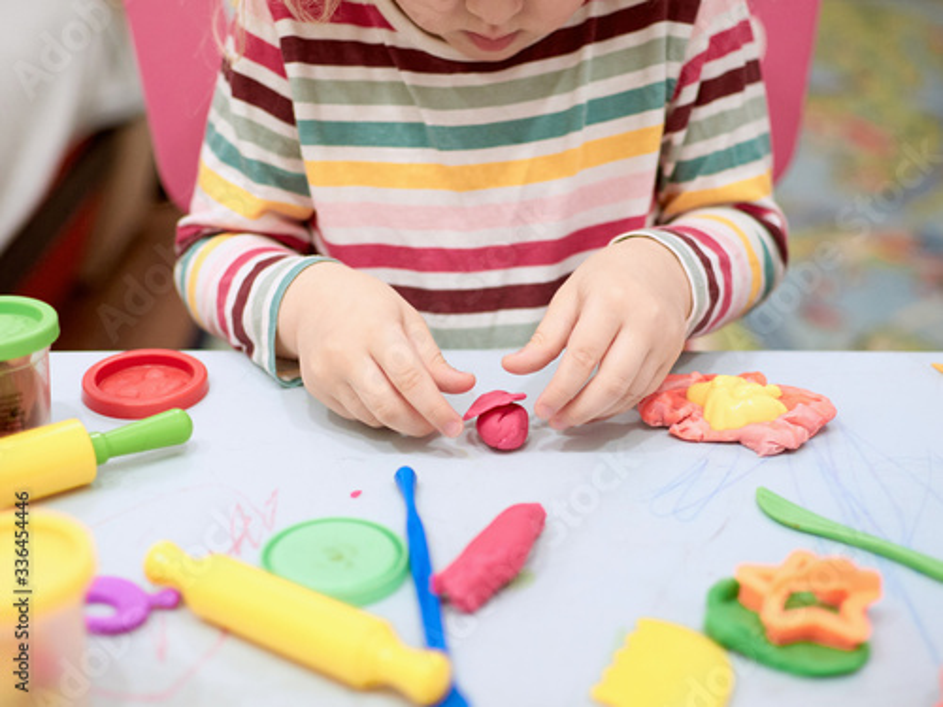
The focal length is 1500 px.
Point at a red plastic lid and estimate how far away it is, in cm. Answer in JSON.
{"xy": [144, 383], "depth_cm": 83.1}
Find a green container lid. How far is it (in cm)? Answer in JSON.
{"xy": [340, 559], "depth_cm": 68.0}
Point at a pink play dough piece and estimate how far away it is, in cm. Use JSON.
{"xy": [747, 434], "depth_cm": 77.1}
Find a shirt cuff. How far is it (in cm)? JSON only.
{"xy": [274, 306], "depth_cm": 85.9}
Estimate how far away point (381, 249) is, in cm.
101.1
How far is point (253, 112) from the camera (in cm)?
96.1
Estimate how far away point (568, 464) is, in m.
0.763
